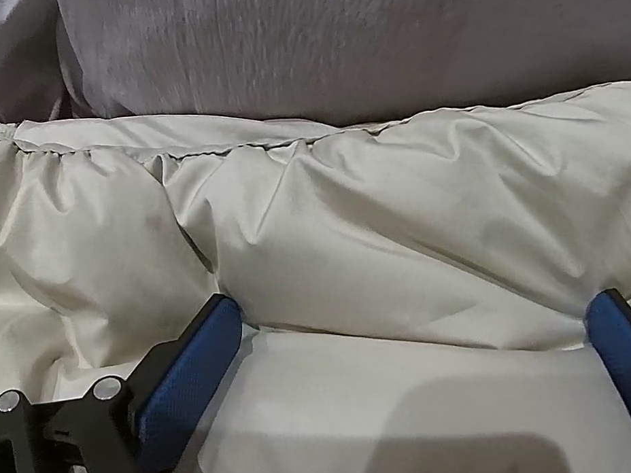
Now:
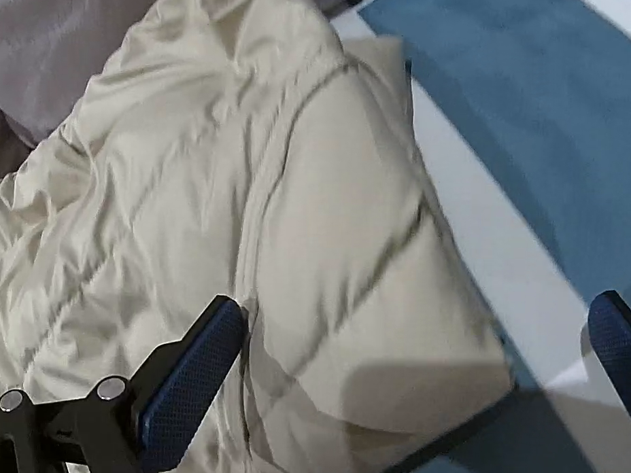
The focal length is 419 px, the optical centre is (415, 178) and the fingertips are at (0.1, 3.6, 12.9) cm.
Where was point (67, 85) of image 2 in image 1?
[207, 72]
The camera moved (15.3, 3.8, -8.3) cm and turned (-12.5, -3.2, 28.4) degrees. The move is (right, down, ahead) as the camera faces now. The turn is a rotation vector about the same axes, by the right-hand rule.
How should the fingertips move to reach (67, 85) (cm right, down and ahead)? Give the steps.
In image 1: (207, 72)
Lens distortion: too large to triangulate
Estimated depth ≈ 19.8 cm
Right of the camera ≈ -22.8 cm
Down from the camera ≈ -6.1 cm
From the fingertips = (right, down, depth) − fingertips = (-22.8, -6.1, 19.8) − (0.1, 3.6, 12.9) = (-22.9, -9.7, 6.9) cm
Between the fingers? no
